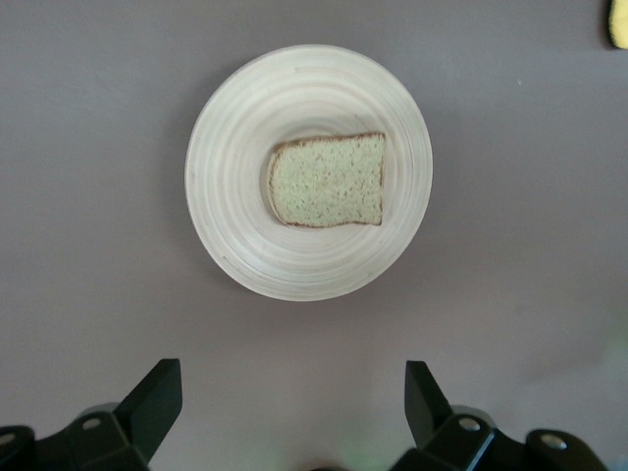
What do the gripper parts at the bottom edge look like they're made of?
They look like black plastic or painted metal, with metal screws.
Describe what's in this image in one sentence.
A slice of bread sits on a round, pale plate on a plain grey surface, with two black gripper parts at the bottom edge and a bit of something yellow in the top right corner.
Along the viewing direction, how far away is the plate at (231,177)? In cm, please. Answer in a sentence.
The estimated depth of the plate at (231,177) from the camera is 43.8 cm.
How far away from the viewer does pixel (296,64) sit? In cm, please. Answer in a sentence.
The scene depth at pixel (296,64) is 41.0 cm.
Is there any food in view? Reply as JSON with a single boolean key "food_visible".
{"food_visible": true}
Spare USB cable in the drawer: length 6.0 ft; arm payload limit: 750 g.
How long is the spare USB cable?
The spare USB cable is 6.0 ft long.
